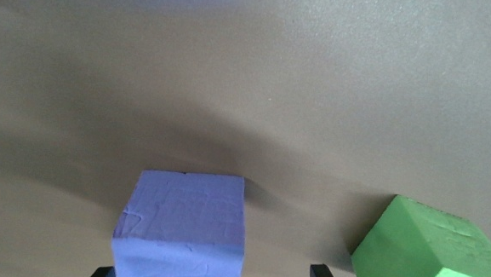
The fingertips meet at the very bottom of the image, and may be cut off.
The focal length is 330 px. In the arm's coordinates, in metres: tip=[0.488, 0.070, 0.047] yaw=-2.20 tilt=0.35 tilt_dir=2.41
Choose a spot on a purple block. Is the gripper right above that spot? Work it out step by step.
Purple block: at (178, 242)
Spot straight below the gripper: (214, 269)
Error right in the picture ≈ -0.015 m
Error up in the picture ≈ 0.024 m
Picture right, in the arm's axes = (cos(yaw), sin(yaw)) = (cos(-2.20), sin(-2.20)) = (-0.589, -0.808)
Picture up, in the arm's axes = (-sin(yaw), cos(yaw)) = (0.808, -0.589)
Move = error right × picture right + error up × picture up = -0.015 × (-0.589, -0.808) + 0.024 × (0.808, -0.589) = (0.028, -0.002) m
Target = tip + move = (0.488, 0.070) + (0.028, -0.002) = (0.516, 0.068) m
Length of the move = √(0.028² + (-0.002)²) = 0.028 m
Lined up (within 0.02 m)? 0.028 ≥ 0.02, so no
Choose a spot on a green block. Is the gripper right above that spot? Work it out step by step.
Green block: at (425, 265)
Spot straight below the gripper: (214, 269)
Error right in the picture ≈ 0.104 m
Error up in the picture ≈ 0.003 m
Picture right, in the arm's axes = (cos(yaw), sin(yaw)) = (cos(-2.20), sin(-2.20)) = (-0.589, -0.808)
Picture up, in the arm's axes = (-sin(yaw), cos(yaw)) = (0.808, -0.589)
Move = error right × picture right + error up × picture up = 0.104 × (-0.589, -0.808) + 0.003 × (0.808, -0.589) = (-0.059, -0.086) m
Target = tip + move = (0.488, 0.070) + (-0.059, -0.086) = (0.429, -0.016) m
Length of the move = √((-0.059)² + (-0.086)²) = 0.104 m
Lined up (within 0.02 m)? 0.104 ≥ 0.02, so no
